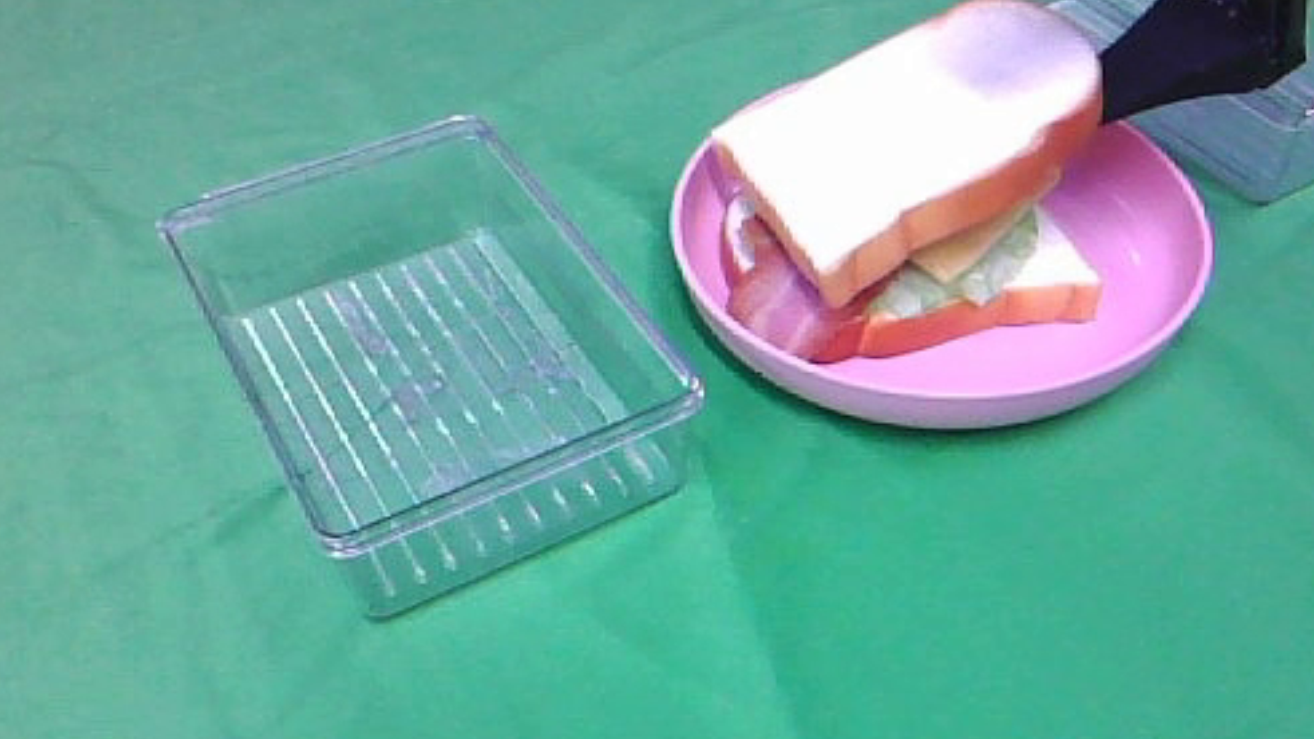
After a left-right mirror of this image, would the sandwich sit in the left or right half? Left.
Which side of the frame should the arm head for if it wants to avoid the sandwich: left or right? Left.
